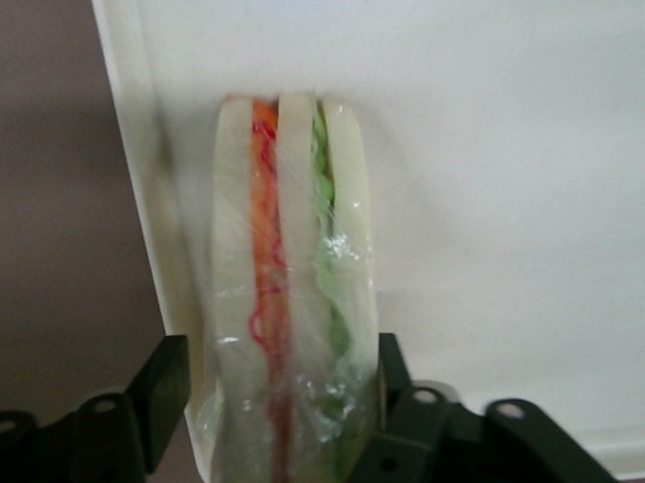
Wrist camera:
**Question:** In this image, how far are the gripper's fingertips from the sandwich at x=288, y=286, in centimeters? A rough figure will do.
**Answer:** Distance is 3 centimeters.

